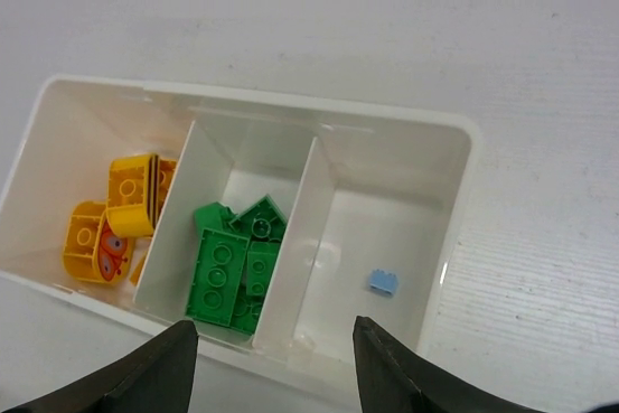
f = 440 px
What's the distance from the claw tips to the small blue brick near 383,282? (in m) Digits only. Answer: 0.142
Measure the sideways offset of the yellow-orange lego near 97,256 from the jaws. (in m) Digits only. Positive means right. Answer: -0.134
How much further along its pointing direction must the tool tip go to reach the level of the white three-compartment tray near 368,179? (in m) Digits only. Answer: 0.153
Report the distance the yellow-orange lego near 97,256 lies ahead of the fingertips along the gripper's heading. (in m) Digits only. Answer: 0.134
